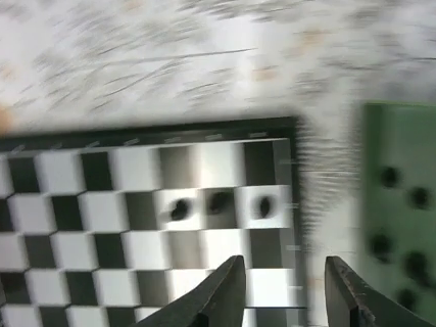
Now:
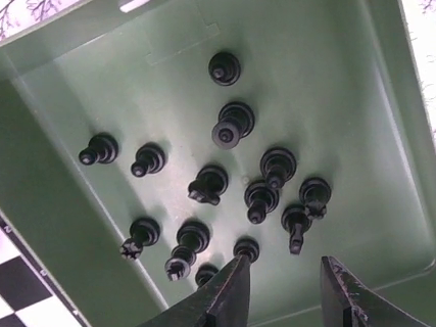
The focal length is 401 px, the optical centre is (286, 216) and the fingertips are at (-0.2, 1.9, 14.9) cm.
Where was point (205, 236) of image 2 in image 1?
[427, 267]
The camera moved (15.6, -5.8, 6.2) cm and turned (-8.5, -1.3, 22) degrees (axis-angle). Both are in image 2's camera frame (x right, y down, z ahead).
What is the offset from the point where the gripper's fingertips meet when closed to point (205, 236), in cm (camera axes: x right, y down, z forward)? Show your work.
Match in image 1: (427, 267)
Lens distortion: small
With the camera's turn undone = (427, 267) rotated by (8.5, 1.3, -22) degrees = (435, 150)
Disparity in x = 435 - 205 = 230 px
Pixels from centre = 435 - 286 = 149 px
Depth = (focal length * move right - pixels from centre * move ahead) / disparity = (401 * 15.6 - 149 * 6.2) / 230 = (6255.6 - 923.8) / 230 = 5331.8 / 230 = 23.2 cm
Right of the camera = (x - centre x) * depth / focal length = (205 - 286) * 23.2 / 401 = -4.7 cm
Down from the camera = (y - centre y) * depth / focal length = (236 - 216) * 23.2 / 401 = 1.2 cm
Offset = (right, down, depth) - fingertips = (-4.7, 1.2, 23.2) - (-0.2, 1.9, 14.9) = (-4.5, -0.7, 8.3) cm
Between the fingers? no
